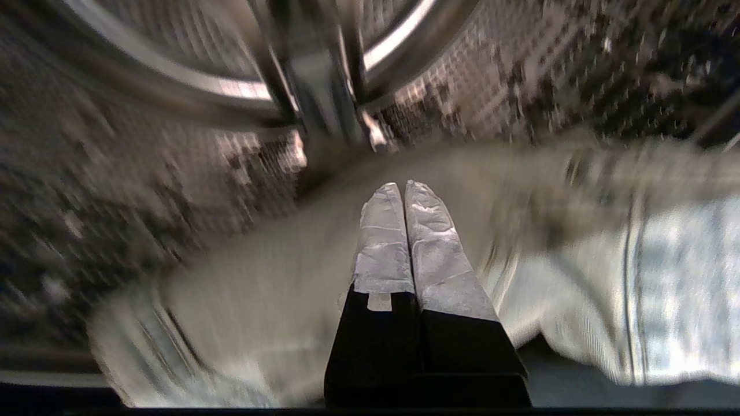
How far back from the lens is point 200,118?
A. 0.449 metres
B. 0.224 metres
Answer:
A.
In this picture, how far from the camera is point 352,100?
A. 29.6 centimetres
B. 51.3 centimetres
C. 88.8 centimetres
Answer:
B.
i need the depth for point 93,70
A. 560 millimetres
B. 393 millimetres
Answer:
B.
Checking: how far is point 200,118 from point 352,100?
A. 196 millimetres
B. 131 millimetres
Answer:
A.
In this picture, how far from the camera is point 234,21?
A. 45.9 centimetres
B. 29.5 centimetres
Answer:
A.
